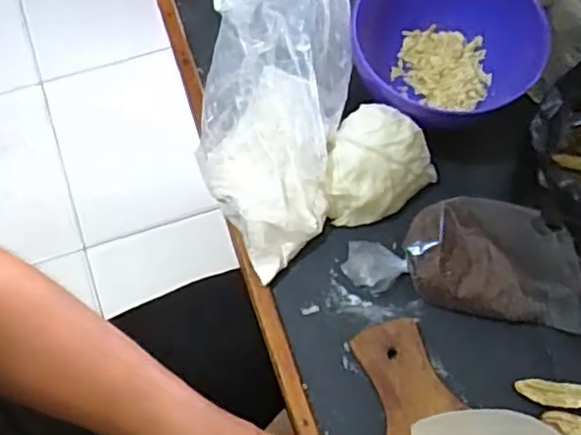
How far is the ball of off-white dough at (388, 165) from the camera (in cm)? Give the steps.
Endpoints: (369, 103), (369, 224)
Real size ~ 9.5 cm
Size in the image = 224 - 103 = 121 px
Focal length ~ 650 px
Distance = focal length * real size / size in the image = 650 * 9.5 / 121 = 51.0 cm
